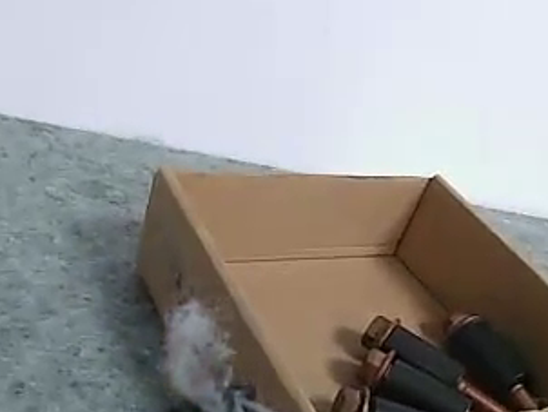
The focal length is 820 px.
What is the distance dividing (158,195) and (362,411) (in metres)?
0.119

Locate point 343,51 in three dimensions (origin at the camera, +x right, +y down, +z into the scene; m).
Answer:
(0.038, -0.084, 0.457)

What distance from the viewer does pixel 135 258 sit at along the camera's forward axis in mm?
367

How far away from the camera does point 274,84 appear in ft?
1.517

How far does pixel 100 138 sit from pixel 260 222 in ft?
0.420

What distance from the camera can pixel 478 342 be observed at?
1.150 feet

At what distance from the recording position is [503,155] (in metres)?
0.503

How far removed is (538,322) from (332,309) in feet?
0.292

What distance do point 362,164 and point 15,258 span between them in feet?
0.743

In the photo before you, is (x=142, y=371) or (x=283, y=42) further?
(x=283, y=42)

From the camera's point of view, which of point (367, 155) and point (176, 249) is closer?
point (176, 249)

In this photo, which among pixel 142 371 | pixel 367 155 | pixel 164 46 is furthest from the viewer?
pixel 367 155

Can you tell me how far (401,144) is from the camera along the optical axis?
1.613ft

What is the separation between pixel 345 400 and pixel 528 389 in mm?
99

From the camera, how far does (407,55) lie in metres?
0.462

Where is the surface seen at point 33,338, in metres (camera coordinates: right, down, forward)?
(-0.090, 0.050, 0.305)

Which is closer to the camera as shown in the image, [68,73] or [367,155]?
[68,73]

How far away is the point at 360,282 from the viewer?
1.302ft

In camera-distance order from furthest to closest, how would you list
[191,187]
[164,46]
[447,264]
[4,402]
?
[164,46] > [447,264] > [191,187] > [4,402]

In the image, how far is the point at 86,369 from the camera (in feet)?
0.977

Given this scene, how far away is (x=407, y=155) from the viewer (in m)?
0.496

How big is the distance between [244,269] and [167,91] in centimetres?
12.8

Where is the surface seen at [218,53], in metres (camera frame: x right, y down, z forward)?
(-0.030, -0.081, 0.449)
